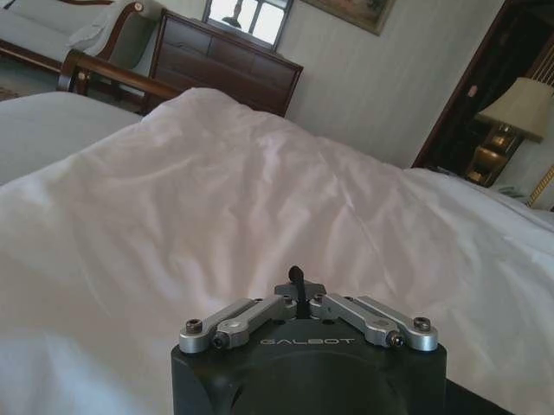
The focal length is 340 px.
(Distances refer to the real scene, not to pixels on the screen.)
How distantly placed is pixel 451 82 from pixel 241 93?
2.132 metres

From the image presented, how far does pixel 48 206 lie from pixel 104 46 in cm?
261.2

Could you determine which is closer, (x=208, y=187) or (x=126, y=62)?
(x=208, y=187)

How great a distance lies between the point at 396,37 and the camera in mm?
3191

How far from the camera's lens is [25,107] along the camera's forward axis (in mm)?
1018

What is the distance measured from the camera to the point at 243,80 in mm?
2796

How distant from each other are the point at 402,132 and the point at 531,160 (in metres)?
1.416

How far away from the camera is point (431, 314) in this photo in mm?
449

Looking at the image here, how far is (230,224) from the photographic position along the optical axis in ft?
1.544

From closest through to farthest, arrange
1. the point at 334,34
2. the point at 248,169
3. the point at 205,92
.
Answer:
the point at 248,169, the point at 205,92, the point at 334,34

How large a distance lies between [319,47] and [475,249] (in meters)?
2.899

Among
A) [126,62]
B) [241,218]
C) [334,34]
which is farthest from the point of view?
[334,34]

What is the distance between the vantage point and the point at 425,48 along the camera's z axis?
127.87 inches

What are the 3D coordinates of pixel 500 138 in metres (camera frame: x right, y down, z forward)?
(1.522, -0.505, 2.323)

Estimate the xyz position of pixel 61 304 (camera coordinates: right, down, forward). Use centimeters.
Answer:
(-14.6, 6.2, 22.8)

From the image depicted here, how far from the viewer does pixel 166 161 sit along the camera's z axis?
540mm

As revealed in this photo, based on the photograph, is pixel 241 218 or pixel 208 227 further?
pixel 241 218

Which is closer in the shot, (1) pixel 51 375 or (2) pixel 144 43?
(1) pixel 51 375

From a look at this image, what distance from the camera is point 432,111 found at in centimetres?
350.3

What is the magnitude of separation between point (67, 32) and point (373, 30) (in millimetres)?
2669

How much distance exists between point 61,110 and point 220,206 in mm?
927

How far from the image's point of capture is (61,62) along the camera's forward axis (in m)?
2.429

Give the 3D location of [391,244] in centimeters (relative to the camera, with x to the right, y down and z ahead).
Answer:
(20.5, 5.8, 61.9)
